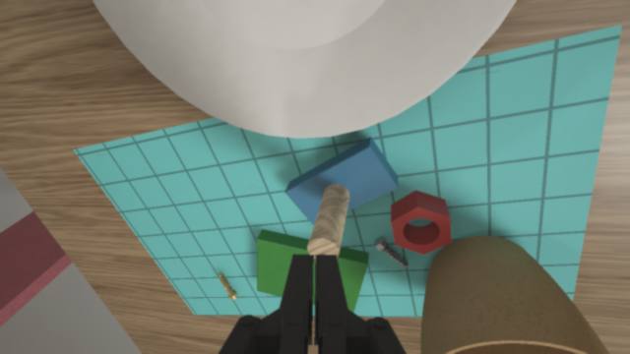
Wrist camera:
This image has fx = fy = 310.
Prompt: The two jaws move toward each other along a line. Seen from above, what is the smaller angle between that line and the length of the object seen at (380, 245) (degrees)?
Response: 40

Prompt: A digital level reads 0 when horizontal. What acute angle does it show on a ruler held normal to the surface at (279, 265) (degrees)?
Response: 90

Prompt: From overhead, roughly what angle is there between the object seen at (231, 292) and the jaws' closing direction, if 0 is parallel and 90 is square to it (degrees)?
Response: 72

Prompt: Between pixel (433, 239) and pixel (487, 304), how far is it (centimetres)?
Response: 5.5

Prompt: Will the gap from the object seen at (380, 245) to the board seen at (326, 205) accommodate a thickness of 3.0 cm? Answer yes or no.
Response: yes

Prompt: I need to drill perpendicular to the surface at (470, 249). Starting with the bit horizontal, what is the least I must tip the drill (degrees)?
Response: 14

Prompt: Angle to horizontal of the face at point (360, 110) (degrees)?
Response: 20

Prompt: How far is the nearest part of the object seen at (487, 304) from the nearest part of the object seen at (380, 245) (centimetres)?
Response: 1.7

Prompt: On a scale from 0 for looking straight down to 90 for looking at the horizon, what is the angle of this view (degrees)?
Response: 35

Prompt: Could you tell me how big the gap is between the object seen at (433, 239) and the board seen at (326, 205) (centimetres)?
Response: 1.6

